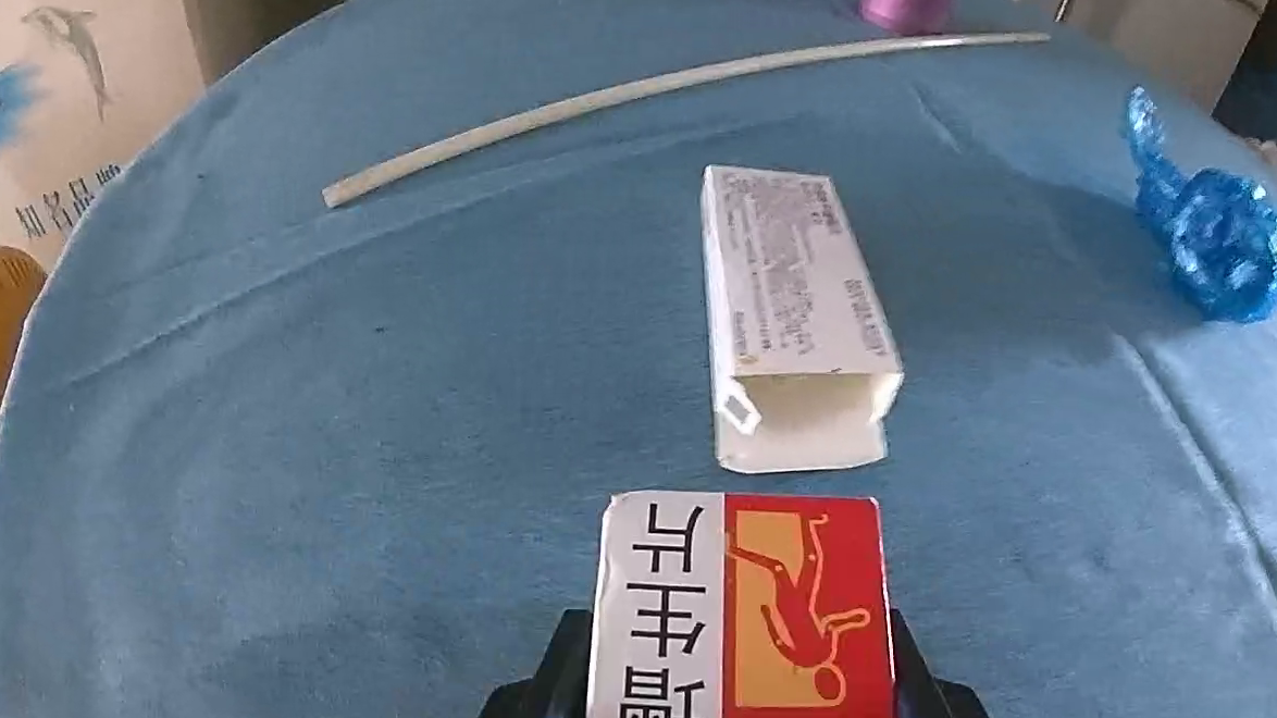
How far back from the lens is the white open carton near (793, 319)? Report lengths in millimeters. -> 170 mm
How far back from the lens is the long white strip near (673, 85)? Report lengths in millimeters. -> 270 mm
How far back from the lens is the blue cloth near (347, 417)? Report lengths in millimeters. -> 157 mm
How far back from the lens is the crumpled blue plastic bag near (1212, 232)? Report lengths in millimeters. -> 222 mm
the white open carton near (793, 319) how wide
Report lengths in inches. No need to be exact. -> 2 in
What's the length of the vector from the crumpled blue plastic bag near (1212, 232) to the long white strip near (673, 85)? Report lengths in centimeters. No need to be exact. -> 25 cm
